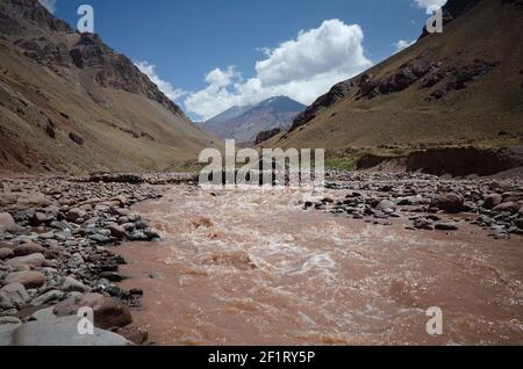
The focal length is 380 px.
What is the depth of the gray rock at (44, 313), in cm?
519.9
